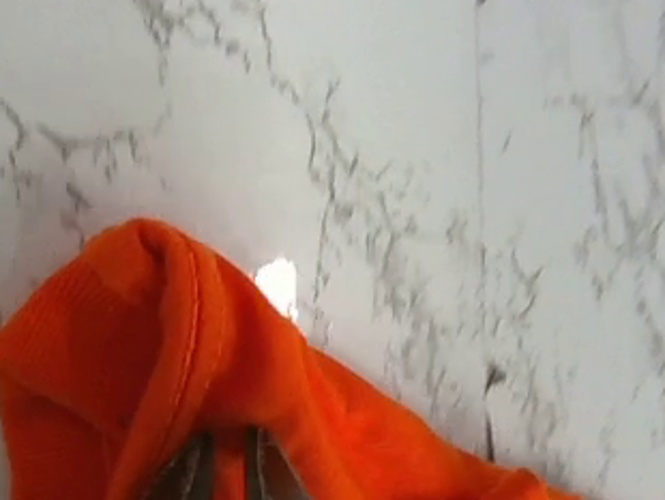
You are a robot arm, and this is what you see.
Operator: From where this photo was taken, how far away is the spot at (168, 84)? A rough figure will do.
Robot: Roughly 0.14 metres.
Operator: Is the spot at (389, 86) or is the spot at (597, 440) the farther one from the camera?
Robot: Farther: the spot at (597, 440)
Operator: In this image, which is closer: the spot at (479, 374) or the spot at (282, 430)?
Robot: The spot at (282, 430) is closer.
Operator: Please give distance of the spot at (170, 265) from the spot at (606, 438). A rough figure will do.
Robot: My estimate is 0.15 metres.
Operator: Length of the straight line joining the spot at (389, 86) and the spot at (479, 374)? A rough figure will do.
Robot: Somewhere around 0.07 metres.
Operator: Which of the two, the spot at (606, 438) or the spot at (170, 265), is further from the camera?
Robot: Probably the spot at (606, 438).
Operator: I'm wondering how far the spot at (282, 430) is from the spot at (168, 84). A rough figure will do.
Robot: Close to 0.06 metres.
